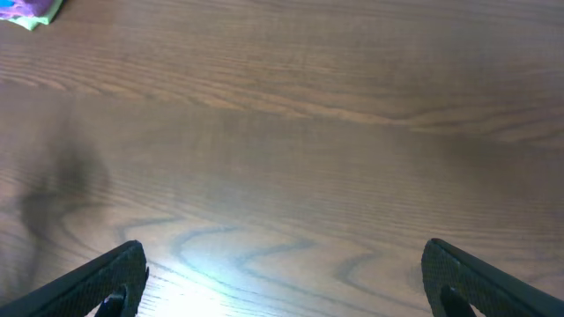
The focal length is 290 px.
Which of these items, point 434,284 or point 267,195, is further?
point 267,195

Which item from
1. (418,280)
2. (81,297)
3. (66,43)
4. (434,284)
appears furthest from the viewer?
(66,43)

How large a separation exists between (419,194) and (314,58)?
0.259m

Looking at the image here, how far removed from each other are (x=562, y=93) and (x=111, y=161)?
676 millimetres

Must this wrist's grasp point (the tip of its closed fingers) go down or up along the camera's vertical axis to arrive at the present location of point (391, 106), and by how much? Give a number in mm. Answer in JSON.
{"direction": "up", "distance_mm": 111}

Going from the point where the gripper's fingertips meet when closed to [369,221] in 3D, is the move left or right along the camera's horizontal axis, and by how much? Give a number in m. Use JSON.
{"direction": "right", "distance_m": 0.122}

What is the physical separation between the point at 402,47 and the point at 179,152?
15.20 inches

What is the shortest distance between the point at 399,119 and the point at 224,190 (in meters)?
0.278

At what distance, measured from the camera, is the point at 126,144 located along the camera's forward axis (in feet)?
1.529

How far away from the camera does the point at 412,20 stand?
45.2 cm

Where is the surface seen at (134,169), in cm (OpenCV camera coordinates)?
(-23.0, 2.0, 45.3)

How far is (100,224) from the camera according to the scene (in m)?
0.438

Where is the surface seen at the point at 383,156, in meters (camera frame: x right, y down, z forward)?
(0.148, -0.001, 0.405)

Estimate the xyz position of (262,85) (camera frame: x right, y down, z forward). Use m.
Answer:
(-0.027, -0.115, 0.459)

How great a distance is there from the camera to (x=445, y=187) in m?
0.384

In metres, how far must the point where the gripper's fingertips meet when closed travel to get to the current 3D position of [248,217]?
0.322

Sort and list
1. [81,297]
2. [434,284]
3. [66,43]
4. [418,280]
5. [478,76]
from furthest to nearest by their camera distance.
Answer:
[66,43], [478,76], [418,280], [434,284], [81,297]

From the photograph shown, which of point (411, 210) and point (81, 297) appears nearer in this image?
point (81, 297)

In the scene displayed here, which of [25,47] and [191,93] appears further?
[25,47]

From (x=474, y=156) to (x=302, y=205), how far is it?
0.804 feet

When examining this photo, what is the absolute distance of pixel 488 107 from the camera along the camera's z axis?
1.320 feet

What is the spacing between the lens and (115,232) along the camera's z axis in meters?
0.431

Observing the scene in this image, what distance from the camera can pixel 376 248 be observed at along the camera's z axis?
37.7cm

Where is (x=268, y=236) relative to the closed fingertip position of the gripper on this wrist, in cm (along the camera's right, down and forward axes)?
(-1.5, 7.6, 30.5)

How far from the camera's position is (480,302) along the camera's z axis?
0.069 meters

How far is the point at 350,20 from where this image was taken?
0.467 m

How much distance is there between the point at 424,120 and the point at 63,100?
60.2 centimetres
